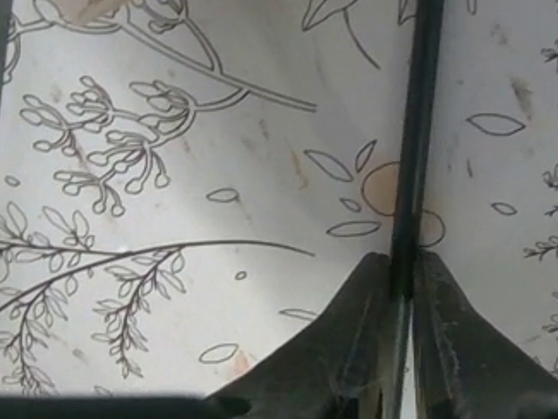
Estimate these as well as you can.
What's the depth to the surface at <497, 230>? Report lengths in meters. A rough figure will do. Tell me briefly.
Relative to the camera, the surface at <497, 230> sits at a depth of 0.14 meters.
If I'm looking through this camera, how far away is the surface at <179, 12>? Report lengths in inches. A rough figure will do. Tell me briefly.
The camera is separated from the surface at <179, 12> by 5 inches.
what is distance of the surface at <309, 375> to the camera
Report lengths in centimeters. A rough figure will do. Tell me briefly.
From the lens, the surface at <309, 375> is about 9 centimeters away.
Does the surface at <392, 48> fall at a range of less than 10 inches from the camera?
Yes
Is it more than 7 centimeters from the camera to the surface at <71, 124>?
Yes
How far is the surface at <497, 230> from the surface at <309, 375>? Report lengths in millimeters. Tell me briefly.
Going straight from the surface at <497, 230> to the surface at <309, 375> covers 68 millimeters.
